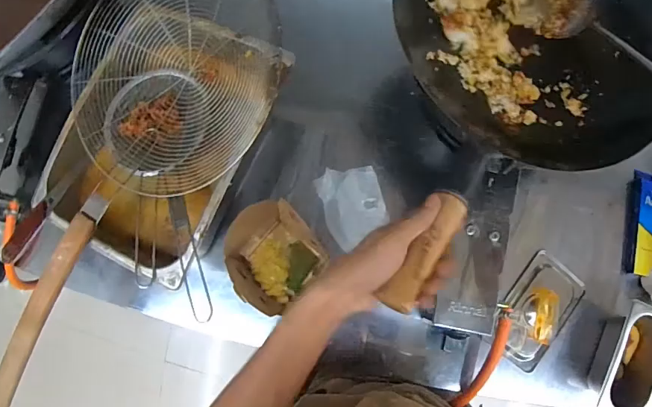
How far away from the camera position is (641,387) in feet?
1.795

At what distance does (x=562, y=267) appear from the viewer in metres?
0.654

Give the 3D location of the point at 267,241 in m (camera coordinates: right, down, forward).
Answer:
(-0.082, 0.052, 0.634)

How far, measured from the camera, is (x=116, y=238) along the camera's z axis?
57.2 centimetres

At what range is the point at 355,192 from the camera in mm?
633

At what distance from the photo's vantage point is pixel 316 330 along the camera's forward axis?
0.412m

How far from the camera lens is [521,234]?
675 mm

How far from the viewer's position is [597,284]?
0.651 meters

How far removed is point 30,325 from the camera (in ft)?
1.532

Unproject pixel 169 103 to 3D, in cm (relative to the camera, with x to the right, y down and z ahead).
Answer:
(-21.7, -13.9, 59.3)

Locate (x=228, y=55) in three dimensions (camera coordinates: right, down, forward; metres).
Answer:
(-0.132, -0.193, 0.567)

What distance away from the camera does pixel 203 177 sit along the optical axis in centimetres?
56.0
